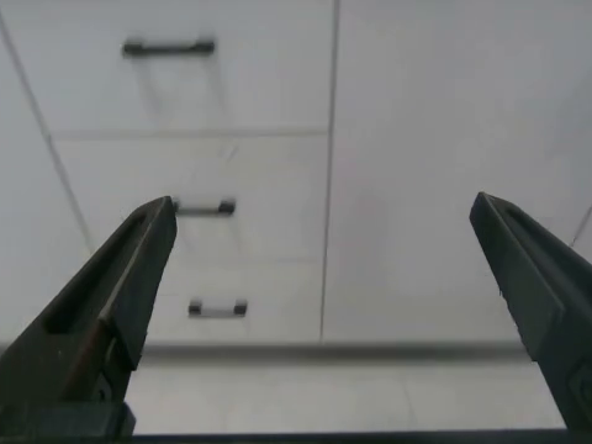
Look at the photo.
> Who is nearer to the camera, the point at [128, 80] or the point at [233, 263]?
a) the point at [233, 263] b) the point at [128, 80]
b)
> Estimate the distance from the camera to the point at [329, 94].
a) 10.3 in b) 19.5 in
b)
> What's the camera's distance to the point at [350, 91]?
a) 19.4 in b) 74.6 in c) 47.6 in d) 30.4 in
a)
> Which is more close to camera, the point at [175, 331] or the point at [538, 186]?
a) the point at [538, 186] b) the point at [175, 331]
a)
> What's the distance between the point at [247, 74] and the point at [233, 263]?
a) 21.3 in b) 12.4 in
b)
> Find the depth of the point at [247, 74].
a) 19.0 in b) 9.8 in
a)
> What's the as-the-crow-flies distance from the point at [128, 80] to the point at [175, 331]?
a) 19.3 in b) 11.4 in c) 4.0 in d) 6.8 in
a)
